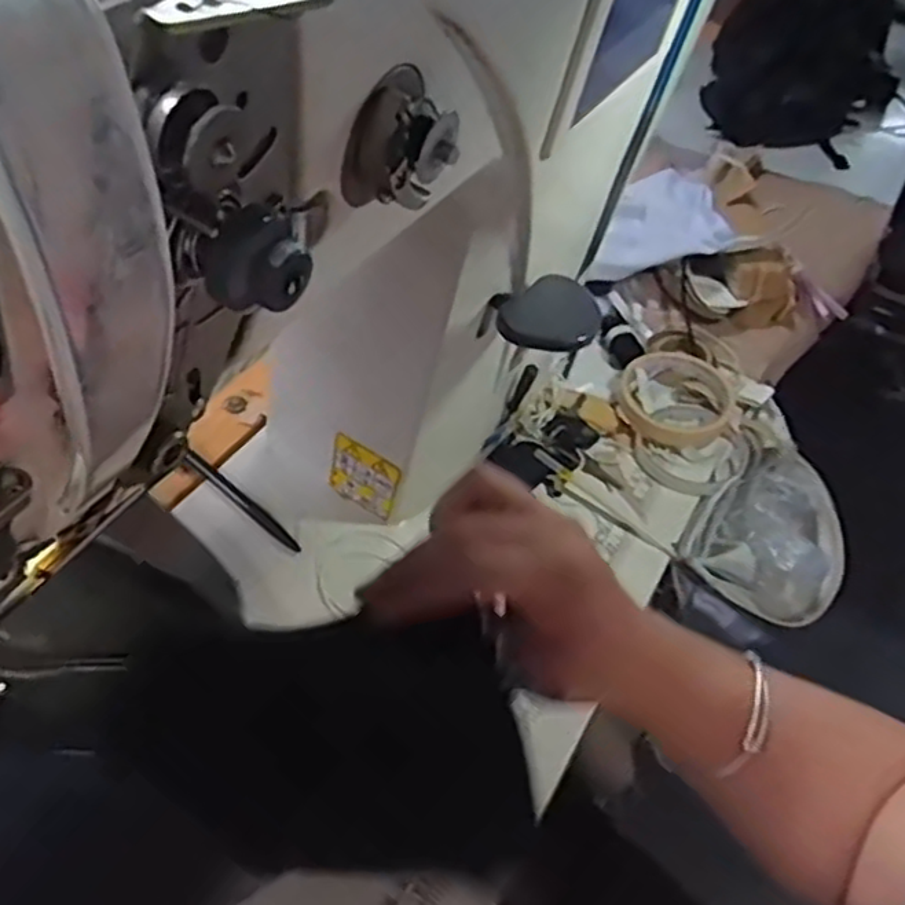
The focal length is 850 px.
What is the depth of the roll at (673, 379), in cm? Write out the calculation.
Endpoints: (613, 400), (736, 400)
Actual size ≈ 9.7 cm
Size in the image = 736 − 613 = 123 px
Distance from the camera = focal length × actual size / size in the image = 850 × 9.7 / 123 = 67.0 cm
